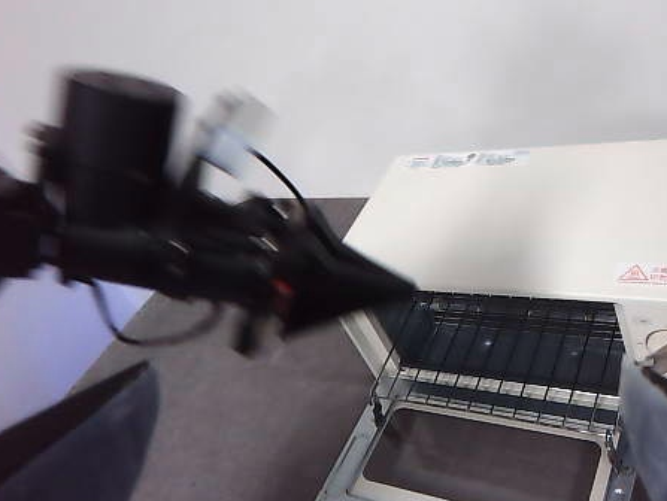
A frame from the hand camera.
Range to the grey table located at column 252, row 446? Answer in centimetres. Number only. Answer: 81.5
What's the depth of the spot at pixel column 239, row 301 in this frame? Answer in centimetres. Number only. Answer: 42.8
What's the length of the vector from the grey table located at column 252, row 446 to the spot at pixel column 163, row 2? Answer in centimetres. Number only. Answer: 67.0
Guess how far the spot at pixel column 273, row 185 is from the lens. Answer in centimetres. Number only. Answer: 123.1
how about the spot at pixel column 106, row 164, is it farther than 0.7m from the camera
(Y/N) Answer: N.
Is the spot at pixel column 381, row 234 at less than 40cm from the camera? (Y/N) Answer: N.
